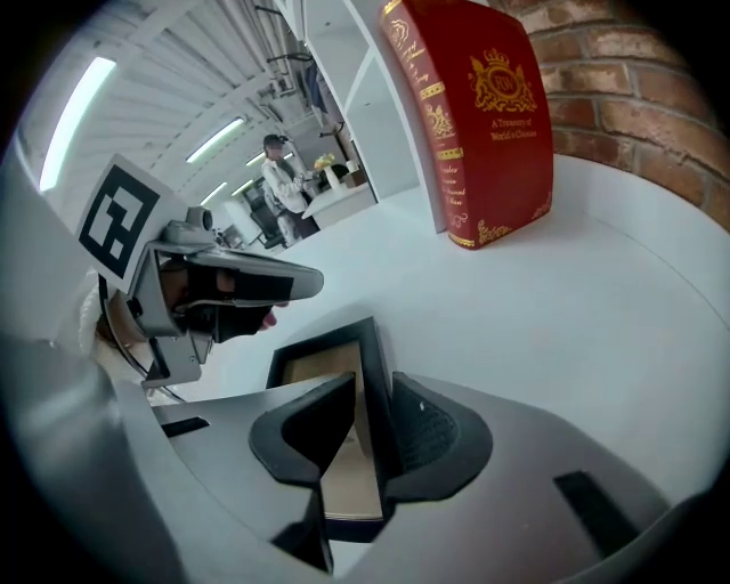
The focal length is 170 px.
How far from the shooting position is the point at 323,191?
79.12 inches

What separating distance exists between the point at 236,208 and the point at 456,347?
3.997 m

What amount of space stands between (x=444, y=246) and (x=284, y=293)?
181mm

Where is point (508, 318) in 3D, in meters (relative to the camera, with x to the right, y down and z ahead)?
(0.099, 0.019, 0.104)

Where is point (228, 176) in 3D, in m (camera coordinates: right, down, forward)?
(-2.602, -2.121, 2.245)

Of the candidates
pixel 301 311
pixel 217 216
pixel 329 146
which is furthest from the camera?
pixel 217 216

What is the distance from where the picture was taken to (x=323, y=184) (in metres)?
1.971

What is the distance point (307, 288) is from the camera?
0.462ft

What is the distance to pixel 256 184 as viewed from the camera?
97.57 inches

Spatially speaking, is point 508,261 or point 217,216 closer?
point 508,261

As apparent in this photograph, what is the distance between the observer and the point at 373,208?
433mm

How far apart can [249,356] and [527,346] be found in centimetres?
28.3

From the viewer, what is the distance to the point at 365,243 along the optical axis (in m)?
0.284

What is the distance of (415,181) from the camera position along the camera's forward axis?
41.3 centimetres

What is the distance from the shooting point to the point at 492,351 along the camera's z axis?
9.5 centimetres

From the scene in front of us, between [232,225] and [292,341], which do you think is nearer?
[292,341]

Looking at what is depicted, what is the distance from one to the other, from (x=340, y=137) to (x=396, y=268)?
7.957ft

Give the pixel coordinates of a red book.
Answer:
[485,126]
